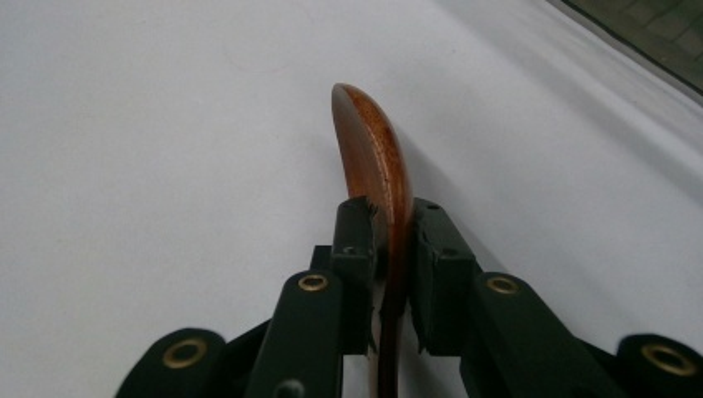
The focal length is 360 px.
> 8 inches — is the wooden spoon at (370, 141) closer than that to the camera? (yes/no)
Yes
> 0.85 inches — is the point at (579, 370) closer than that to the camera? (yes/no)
No
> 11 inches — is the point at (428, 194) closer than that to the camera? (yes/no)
Yes
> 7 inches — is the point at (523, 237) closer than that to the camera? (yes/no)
Yes
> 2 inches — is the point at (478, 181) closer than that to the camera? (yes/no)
No
